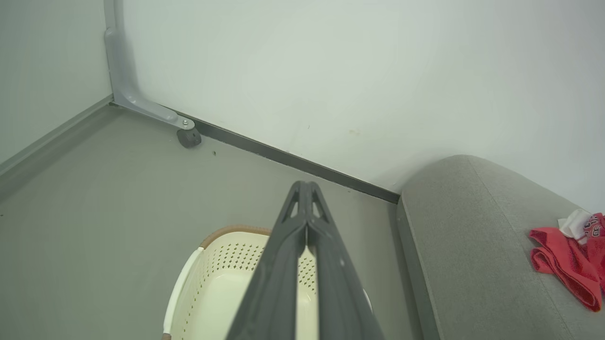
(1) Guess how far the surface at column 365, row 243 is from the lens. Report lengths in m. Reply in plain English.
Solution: The surface at column 365, row 243 sits 0.701 m from the camera.
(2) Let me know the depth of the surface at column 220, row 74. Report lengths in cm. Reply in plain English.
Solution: The surface at column 220, row 74 sits 58.7 cm from the camera.
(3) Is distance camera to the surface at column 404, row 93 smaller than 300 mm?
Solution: Nope.
